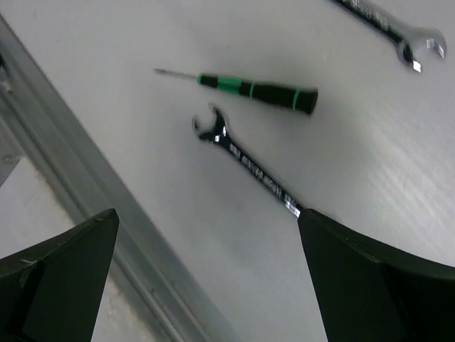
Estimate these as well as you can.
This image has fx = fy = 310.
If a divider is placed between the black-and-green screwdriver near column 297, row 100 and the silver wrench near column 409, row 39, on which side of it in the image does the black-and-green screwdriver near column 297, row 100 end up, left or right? left
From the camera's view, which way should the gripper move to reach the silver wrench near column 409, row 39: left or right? right
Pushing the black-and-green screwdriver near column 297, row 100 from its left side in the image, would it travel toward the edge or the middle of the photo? the edge
